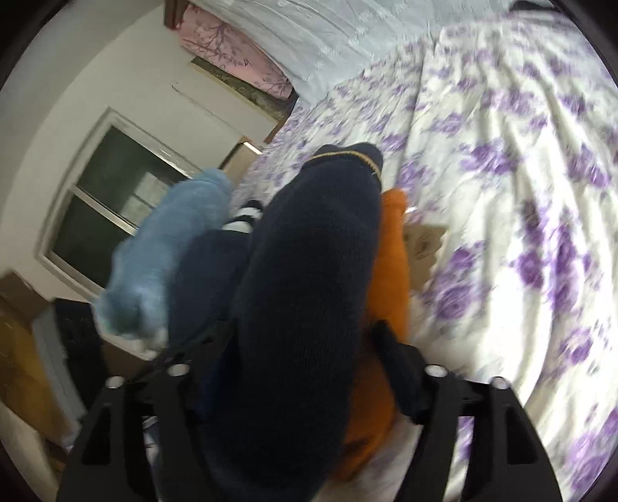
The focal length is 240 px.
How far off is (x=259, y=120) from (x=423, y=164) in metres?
1.573

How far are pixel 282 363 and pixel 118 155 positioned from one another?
1871mm

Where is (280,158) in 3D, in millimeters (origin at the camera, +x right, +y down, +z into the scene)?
(-82, -286, 606)

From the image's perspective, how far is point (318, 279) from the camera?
0.326 ft

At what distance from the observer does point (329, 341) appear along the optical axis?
0.291 ft

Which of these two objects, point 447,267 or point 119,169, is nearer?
point 447,267

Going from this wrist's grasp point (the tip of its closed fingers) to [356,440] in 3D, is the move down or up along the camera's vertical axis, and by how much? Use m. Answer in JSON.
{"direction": "down", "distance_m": 0.053}

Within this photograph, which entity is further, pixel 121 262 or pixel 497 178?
pixel 121 262

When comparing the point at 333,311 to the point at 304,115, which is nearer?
the point at 333,311

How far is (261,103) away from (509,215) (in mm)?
1721

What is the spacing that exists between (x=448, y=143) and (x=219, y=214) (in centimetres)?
28.0

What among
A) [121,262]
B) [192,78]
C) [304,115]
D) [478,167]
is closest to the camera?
[478,167]

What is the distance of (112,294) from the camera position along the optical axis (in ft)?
0.683

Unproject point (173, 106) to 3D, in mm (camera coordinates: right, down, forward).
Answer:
(-897, -1026, 1117)

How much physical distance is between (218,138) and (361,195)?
1.588 meters

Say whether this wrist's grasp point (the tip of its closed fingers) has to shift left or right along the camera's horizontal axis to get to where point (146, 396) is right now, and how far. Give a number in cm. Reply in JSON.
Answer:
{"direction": "left", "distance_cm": 5.5}

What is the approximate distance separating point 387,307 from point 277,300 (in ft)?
0.194

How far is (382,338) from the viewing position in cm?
9.9

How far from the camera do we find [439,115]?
7.94 inches

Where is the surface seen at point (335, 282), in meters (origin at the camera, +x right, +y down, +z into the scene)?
(0.011, 0.008, 0.100)

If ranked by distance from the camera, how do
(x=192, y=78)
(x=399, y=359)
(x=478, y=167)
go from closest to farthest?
(x=399, y=359) < (x=478, y=167) < (x=192, y=78)

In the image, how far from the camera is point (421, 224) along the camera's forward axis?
159mm

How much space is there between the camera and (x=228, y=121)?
1318 mm

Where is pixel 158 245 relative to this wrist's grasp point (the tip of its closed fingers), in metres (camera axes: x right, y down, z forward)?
(-0.140, -0.053, 0.057)

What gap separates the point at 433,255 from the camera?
0.140 meters

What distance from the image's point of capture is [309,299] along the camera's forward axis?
9.6 centimetres

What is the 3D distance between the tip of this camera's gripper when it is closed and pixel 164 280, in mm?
135
